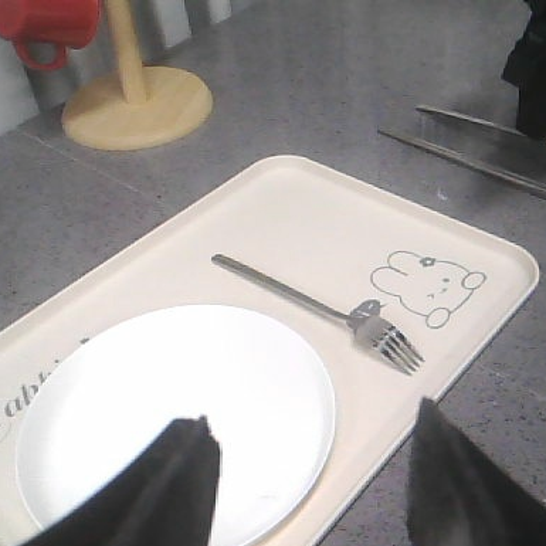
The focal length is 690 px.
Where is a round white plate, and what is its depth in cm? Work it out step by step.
Location: (229, 365)
Opposite edges: (35, 396), (327, 455)
Apparent span = √((327 − 35)² + (455 − 396)²) = 298 px
Physical span ≈ 18.0 cm
Distance from the camera = focal length × physical span ÷ apparent span = 690 × 18.0 ÷ 298 = 41.7 cm
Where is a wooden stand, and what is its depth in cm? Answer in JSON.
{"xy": [139, 107], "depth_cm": 69.4}
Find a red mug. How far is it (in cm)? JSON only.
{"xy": [64, 24], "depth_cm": 58.3}
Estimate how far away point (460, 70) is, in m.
0.730
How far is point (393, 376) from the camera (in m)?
0.443
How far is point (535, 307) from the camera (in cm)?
48.1
